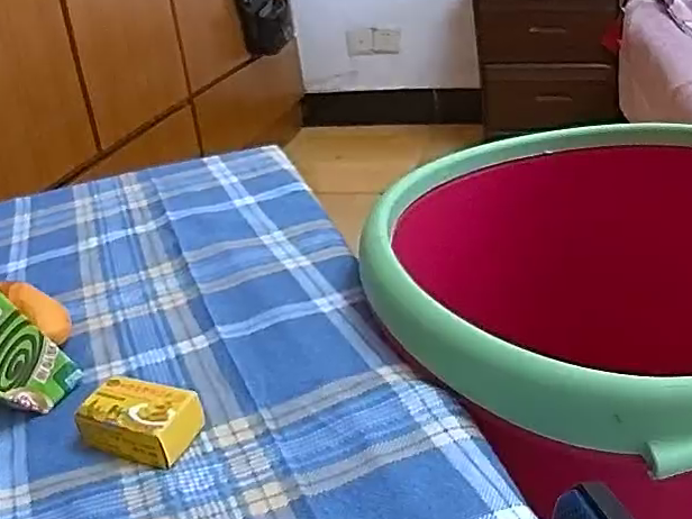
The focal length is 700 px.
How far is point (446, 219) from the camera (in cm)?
38.1
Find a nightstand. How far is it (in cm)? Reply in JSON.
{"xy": [543, 47], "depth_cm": 169.6}
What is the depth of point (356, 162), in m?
2.079
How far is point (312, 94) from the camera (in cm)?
237.2
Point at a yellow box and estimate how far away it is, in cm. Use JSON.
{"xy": [138, 420], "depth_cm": 24.3}
